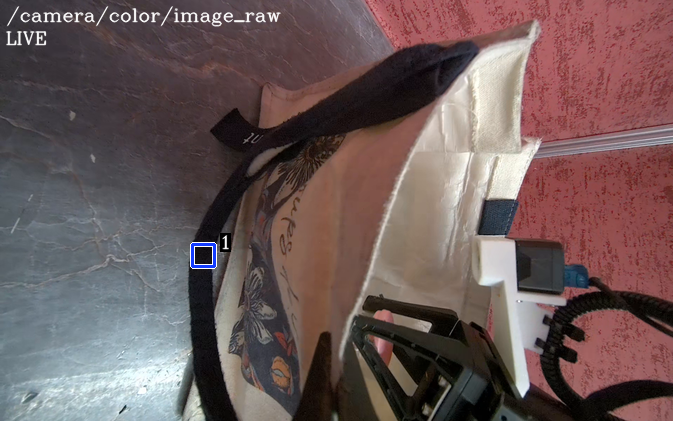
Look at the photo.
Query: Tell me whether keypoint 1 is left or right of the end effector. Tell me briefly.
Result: Looks like left.
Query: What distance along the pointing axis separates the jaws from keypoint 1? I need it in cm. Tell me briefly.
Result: Around 12.1 cm to go.
